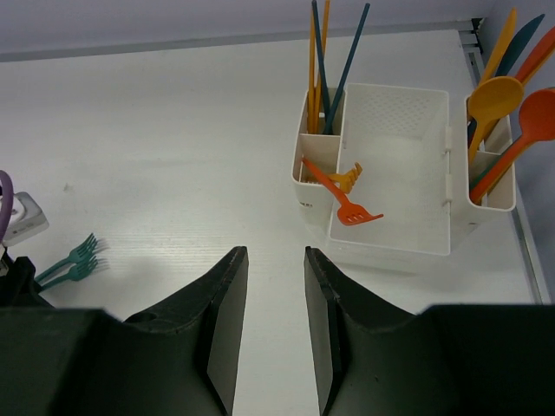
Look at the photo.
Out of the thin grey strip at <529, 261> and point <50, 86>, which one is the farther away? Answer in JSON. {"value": "point <50, 86>"}
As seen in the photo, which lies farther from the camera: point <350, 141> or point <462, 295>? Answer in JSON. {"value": "point <350, 141>"}
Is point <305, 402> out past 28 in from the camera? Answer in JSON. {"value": false}
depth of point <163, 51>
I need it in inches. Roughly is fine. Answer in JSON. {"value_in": 23}
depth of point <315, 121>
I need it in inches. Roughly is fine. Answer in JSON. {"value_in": 15}
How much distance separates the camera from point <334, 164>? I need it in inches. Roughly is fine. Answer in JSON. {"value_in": 15}
